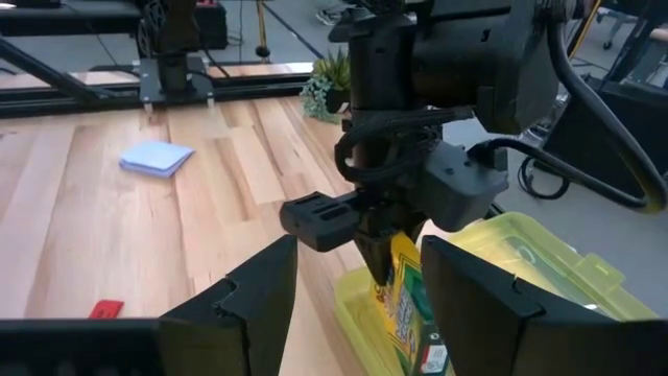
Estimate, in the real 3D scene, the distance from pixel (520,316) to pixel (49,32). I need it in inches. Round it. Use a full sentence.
Pixel (520,316) and pixel (49,32) sit about 42 inches from each other.
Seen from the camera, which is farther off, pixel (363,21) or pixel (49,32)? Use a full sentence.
Given pixel (363,21) and pixel (49,32), the farther one from the lens is pixel (49,32).
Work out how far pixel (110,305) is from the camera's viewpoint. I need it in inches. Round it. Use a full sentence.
Measured from the camera, pixel (110,305) is 12 inches away.
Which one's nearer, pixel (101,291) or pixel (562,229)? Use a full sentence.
Between pixel (101,291) and pixel (562,229), the lens is nearest to pixel (101,291).
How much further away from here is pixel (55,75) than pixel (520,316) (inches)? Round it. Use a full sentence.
The depth gap between pixel (520,316) and the farther pixel (55,75) is 19 inches.
